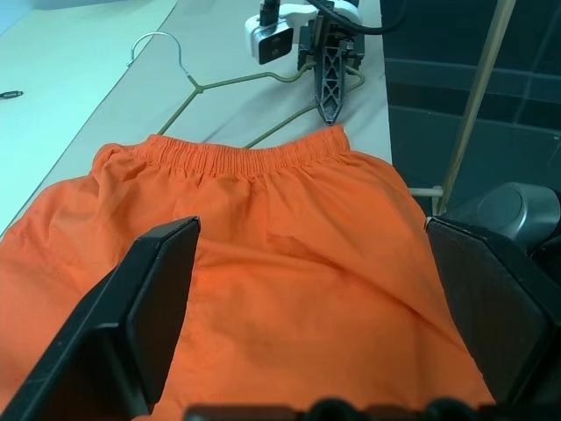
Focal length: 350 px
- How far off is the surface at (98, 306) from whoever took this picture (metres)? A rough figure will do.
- Approximately 0.06 metres.
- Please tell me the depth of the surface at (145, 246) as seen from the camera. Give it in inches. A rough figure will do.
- I'd say 3 inches.
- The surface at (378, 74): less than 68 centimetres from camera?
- Yes.
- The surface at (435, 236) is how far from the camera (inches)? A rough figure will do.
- 4 inches.
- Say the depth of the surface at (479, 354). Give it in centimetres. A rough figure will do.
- It's 8 centimetres away.
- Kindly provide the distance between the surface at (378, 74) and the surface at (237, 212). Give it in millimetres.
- 245 millimetres
